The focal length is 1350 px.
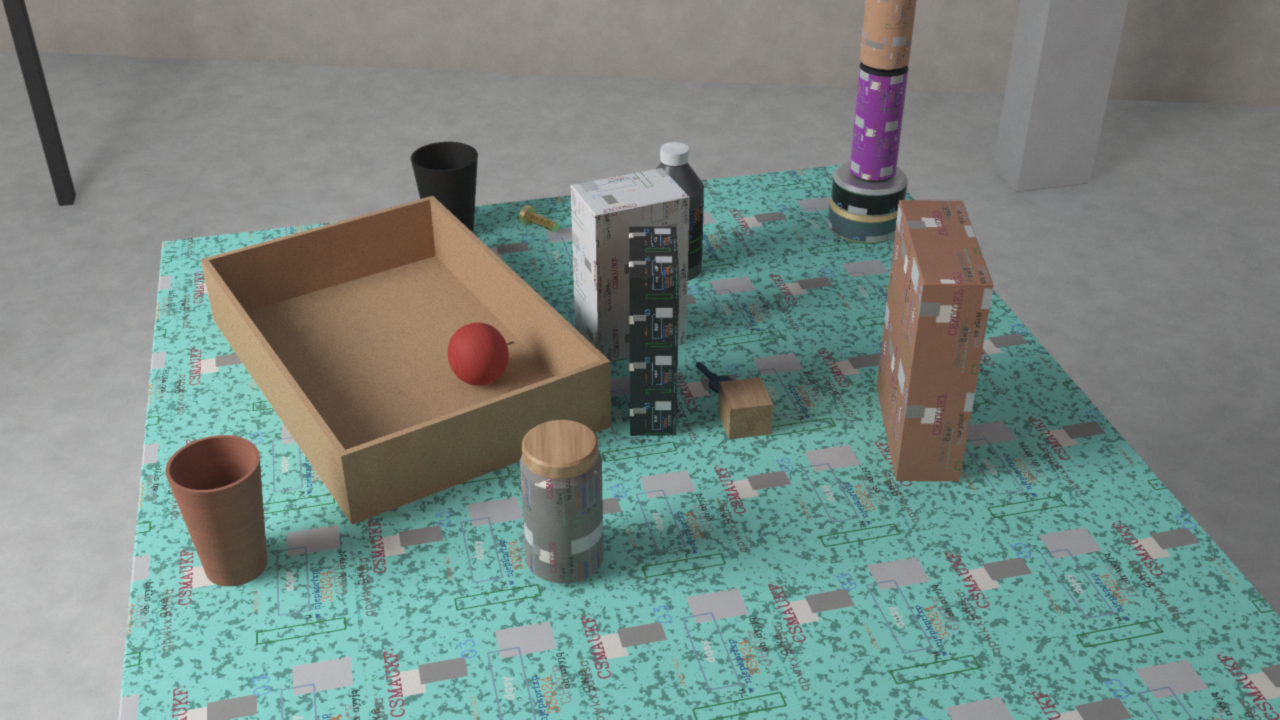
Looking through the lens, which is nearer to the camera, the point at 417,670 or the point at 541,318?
the point at 417,670

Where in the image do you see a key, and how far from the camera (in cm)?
[712, 377], 133.4 cm

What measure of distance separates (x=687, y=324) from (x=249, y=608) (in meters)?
0.550

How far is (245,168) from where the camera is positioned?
3.329 m

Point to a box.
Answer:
[932, 339]

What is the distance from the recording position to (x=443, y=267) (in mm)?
1509

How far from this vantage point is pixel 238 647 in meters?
1.043

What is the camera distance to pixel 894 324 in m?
1.225

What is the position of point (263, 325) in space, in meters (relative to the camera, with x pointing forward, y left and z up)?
(1.411, 0.393, 0.036)

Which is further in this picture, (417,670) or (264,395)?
(264,395)

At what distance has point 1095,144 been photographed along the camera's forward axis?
319.9cm

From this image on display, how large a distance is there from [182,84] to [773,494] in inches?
119.90

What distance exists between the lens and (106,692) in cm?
195.1

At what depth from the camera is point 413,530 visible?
115.4 cm

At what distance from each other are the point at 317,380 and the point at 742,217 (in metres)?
0.555

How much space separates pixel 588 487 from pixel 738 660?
0.574 ft

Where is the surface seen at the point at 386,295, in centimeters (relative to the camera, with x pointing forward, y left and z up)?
(146.0, 27.4, 7.0)

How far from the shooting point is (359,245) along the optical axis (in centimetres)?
146.8

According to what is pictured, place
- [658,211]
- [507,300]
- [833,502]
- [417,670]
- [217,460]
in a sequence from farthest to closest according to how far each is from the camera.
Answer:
[507,300] → [658,211] → [833,502] → [217,460] → [417,670]
